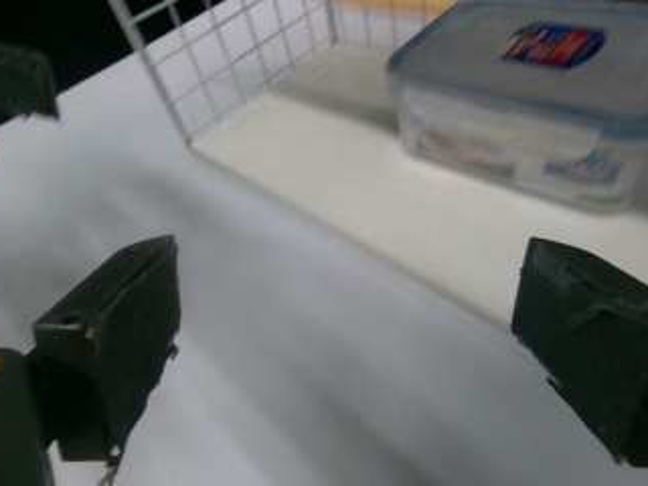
Input: depth of the surface at (264, 395)
I need it in centimeters. Answer in JSON.
Output: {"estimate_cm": 18.2}
Input: In terms of distance to the camera, which is greater: the surface at (252, 169) or the surface at (3, 47)? Answer in JSON.
Output: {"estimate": "surface at (252, 169)"}
Input: Is distance camera to the surface at (549, 401) smaller than 20 cm? Answer in JSON.
Output: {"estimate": true}
Input: Find the distance between the surface at (316, 49) and the camera. I need it in centimeters. Answer in JSON.
Output: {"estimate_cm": 36.1}
